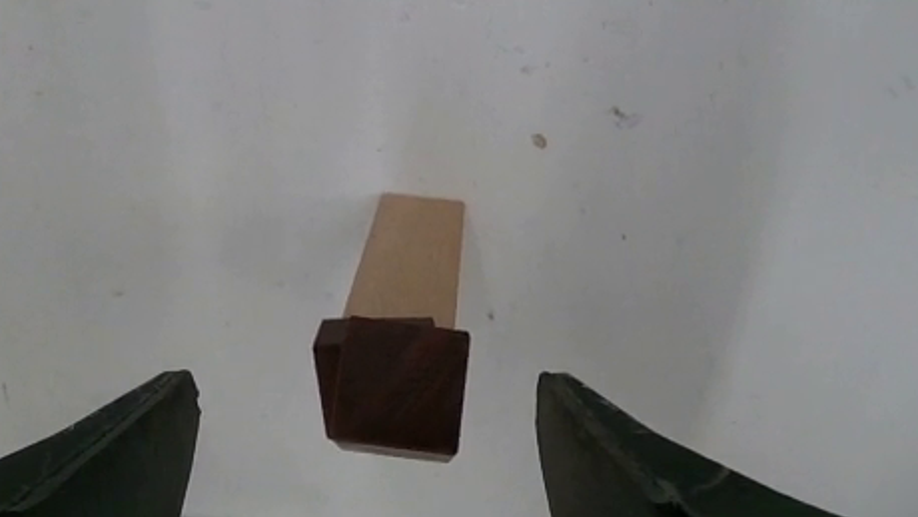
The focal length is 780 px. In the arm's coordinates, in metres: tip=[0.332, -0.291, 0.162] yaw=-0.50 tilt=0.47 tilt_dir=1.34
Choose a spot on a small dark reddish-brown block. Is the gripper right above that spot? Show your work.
Small dark reddish-brown block: at (392, 374)
Where the gripper would land: (427, 181)
Gap right in the picture ≈ 0.002 m
Gap up in the picture ≈ -0.016 m
Picture right, in the arm's axes = (cos(yaw), sin(yaw)) = (cos(-0.50), sin(-0.50)) = (0.878, -0.479)
Picture up, in the arm's axes = (-sin(yaw), cos(yaw)) = (0.479, 0.878)
Move = gap right × picture right + gap up × picture up = 0.002 × (0.878, -0.479) + (-0.016) × (0.479, 0.878) = (-0.006, -0.015) m
Goal = tip + move = (0.332, -0.291) + (-0.006, -0.015) = (0.326, -0.306) m
Distance to move = √((-0.006)² + (-0.015)²) = 0.016 m
Lined up (within 0.02 m)? 0.016 < 0.02, so yes
